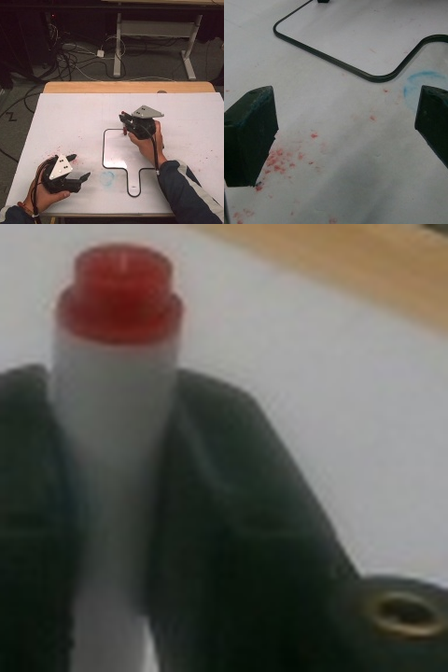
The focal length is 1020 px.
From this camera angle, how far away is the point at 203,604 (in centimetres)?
8.1

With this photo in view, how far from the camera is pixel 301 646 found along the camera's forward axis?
77 millimetres

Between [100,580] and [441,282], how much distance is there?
0.306m

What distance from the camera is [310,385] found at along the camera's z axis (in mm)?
291

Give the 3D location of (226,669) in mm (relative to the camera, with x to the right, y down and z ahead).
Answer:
(0, 17, 79)

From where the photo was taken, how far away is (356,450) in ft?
0.890

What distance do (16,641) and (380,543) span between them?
17.6 centimetres

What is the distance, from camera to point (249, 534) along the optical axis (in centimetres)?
7.8

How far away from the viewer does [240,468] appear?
86 millimetres

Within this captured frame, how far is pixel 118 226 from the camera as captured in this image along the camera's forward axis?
13.44 inches

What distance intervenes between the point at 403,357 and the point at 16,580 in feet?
0.802

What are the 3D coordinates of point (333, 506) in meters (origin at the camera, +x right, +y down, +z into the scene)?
(0.025, 0.014, 0.253)

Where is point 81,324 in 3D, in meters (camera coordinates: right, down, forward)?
(-0.013, -0.011, 0.088)

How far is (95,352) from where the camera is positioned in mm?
89

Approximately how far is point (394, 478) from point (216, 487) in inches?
7.37

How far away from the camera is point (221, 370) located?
0.947 ft
